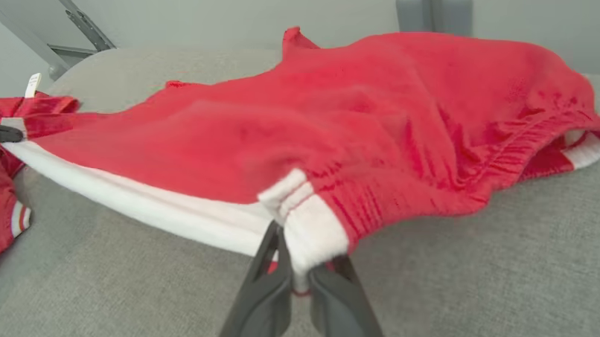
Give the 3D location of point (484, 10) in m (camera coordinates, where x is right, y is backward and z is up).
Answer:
(0.241, -0.498, 0.206)

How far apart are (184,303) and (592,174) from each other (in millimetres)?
249

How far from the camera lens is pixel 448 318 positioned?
0.576ft

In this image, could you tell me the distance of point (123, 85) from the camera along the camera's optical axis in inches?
17.41

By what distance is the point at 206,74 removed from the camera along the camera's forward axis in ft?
1.311

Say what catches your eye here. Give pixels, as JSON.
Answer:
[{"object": "garment", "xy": [331, 123]}]

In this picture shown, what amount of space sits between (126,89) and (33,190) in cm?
15.1

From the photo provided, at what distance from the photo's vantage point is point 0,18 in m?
0.827

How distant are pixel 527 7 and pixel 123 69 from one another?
0.512 m

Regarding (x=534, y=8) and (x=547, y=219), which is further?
(x=534, y=8)

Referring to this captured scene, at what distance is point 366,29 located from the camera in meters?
0.609

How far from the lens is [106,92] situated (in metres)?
0.443

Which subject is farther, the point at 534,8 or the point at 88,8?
the point at 88,8

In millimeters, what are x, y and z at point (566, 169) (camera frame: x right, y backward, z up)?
(145, -203, -1)

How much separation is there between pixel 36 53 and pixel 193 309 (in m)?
0.969

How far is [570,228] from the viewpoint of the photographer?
186mm

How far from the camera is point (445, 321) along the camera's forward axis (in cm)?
17.5

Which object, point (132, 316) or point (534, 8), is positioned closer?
point (132, 316)
